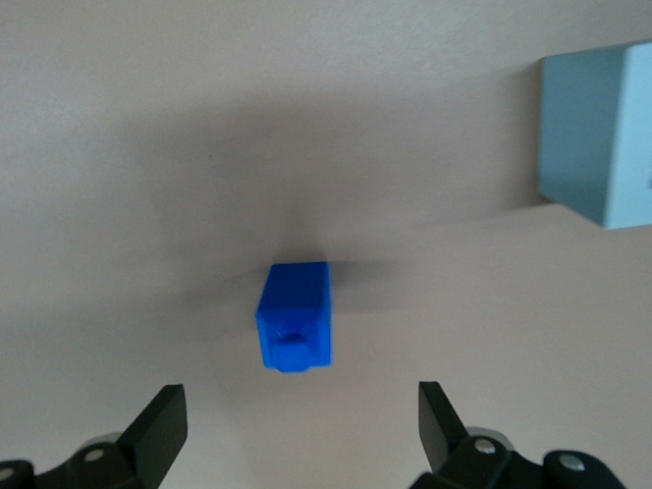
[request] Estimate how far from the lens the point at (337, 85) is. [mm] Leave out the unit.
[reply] 257
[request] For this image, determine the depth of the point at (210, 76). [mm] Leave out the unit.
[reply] 255
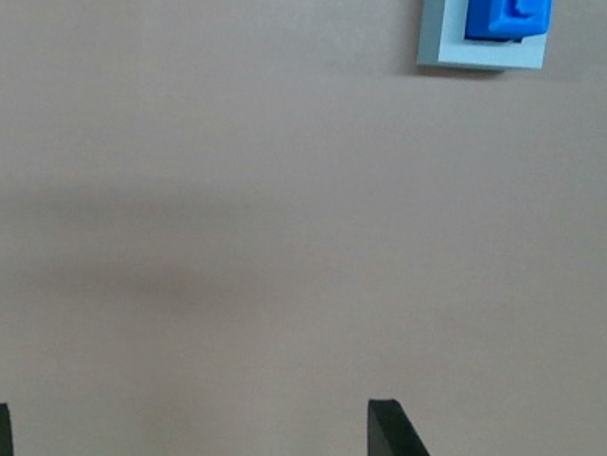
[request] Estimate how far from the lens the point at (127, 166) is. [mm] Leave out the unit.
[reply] 617
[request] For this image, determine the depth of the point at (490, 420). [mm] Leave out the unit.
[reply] 708
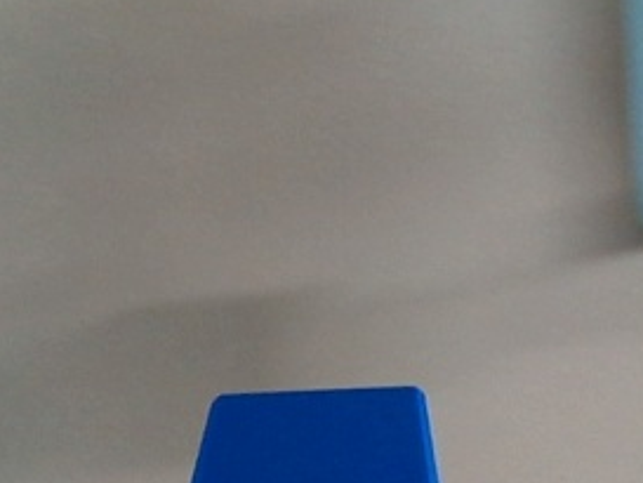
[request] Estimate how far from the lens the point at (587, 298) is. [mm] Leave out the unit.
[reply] 293
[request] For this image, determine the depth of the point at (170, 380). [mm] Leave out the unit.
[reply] 303
